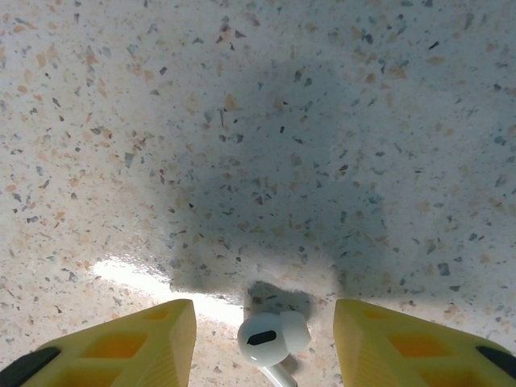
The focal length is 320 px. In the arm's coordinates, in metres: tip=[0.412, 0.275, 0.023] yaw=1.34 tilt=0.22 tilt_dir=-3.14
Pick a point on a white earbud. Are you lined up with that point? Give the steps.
White earbud: at (269, 336)
Going straight down, the gripper lands at: (265, 296)
Gap right in the picture ≈ 0.001 m
Gap up in the picture ≈ -0.009 m
Picture right, in the arm's axes = (cos(yaw), sin(yaw)) = (cos(1.34), sin(1.34)) = (0.229, 0.973)
Picture up, in the arm's axes = (-sin(yaw), cos(yaw)) = (-0.973, 0.229)
Move = gap right × picture right + gap up × picture up = 0.001 × (0.229, 0.973) + (-0.009) × (-0.973, 0.229) = (0.009, -0.001) m
New position = tip + move = (0.412, 0.275) + (0.009, -0.001) = (0.421, 0.274) m
Distance to move = √(0.009² + (-0.001)²) = 0.009 m
Lined up (within 0.02 m)? 0.009 < 0.02, so yes
